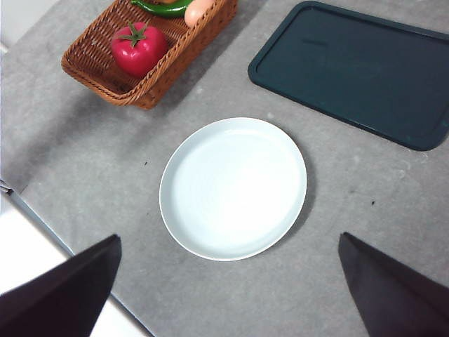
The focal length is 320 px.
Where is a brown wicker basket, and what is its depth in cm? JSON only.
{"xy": [151, 78], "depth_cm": 43.6}
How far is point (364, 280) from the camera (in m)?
0.102
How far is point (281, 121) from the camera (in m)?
0.420
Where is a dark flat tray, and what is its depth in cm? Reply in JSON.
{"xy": [358, 70], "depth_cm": 41.6}
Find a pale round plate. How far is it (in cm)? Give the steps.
Pixel: (233, 187)
Edges: (159, 189), (306, 189)
Size in pixels = 306 - 159 = 147 px
True size ≈ 18.6 cm
Depth = focal length * true size / size in pixels = 320 * 18.6 / 147 = 40.5 cm
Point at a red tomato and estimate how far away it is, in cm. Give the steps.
Pixel: (138, 48)
Edges: (119, 67), (155, 26)
Size in pixels = sqrt((155 - 119)^2 + (67 - 26)^2) = 55 px
True size ≈ 8.1 cm
Depth = focal length * true size / size in pixels = 320 * 8.1 / 55 = 47.1 cm
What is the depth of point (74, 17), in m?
0.669
